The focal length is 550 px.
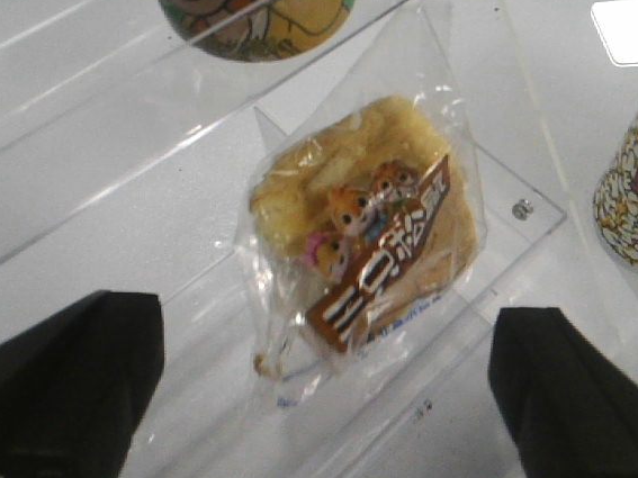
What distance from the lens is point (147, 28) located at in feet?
1.51

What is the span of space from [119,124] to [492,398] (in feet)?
1.02

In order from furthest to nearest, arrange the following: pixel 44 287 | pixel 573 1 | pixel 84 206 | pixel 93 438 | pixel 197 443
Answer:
pixel 573 1
pixel 84 206
pixel 44 287
pixel 197 443
pixel 93 438

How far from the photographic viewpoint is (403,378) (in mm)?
317

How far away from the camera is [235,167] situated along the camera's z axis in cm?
38.9

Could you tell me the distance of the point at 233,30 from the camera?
0.517 ft

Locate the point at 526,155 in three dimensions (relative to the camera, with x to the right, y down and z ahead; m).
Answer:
(0.147, -0.059, 0.385)

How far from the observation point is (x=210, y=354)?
325mm

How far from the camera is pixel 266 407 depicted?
1.017 ft

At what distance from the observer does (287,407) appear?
0.31 meters

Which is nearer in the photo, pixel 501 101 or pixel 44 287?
pixel 44 287

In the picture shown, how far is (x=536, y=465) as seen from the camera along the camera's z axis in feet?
0.28

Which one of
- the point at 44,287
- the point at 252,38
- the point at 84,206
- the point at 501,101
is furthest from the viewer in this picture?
the point at 501,101

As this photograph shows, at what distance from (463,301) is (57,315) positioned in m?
0.28

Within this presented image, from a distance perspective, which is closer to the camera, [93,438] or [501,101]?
[93,438]

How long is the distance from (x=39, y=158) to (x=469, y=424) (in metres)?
0.33

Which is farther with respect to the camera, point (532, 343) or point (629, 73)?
point (629, 73)

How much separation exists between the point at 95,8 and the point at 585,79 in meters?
0.41

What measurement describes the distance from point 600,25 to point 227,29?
40.0 centimetres

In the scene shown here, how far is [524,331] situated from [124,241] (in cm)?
31.3

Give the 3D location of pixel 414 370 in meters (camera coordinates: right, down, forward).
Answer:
(0.055, 0.075, 0.318)

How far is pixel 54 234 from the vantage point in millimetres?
369

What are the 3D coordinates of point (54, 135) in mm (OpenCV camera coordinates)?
(-191, -75, 405)
